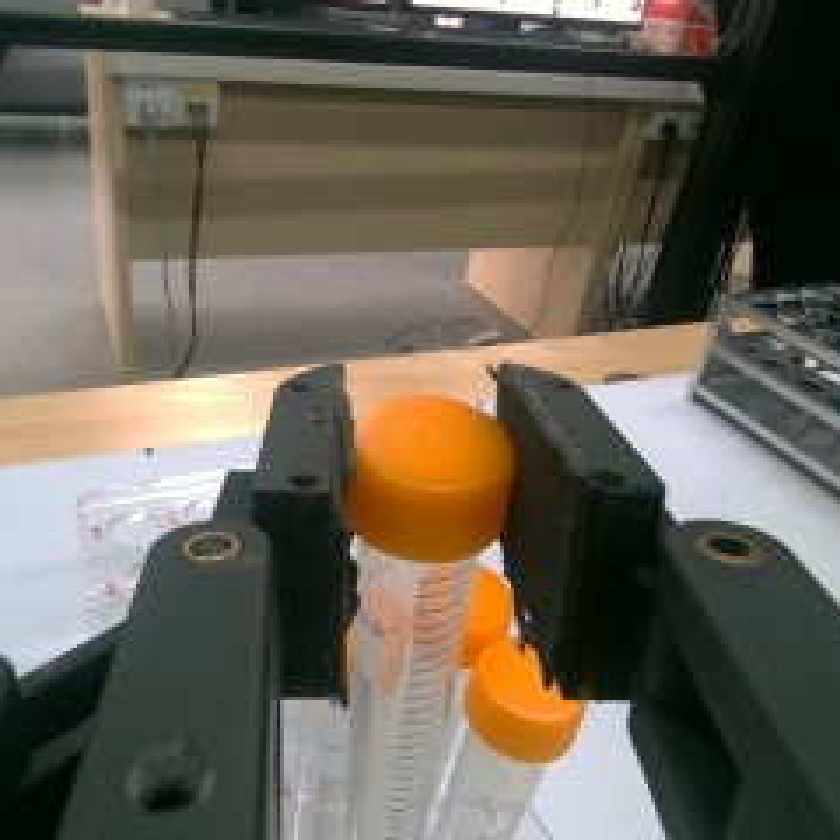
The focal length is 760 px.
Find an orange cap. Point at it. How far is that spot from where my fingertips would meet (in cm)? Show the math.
Where the fingertips would meet: pixel (409, 433), depth ≈ 11.2 cm
Orange cap: pixel (432, 481), depth ≈ 9.4 cm
Ahead = object depth - fingertip depth = 9.4 - 11.2 = -1.8 cm
Right of the fingertips ≈ 0.1 cm
Down from the fingertips ≈ 0.6 cm
Total distance = √(ahead² + right² + down²) = √((-1.8)² + 0.1² + 0.6²) = 1.9 cm
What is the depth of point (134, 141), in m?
1.412
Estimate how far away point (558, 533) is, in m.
0.082
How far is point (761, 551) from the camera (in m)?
0.072
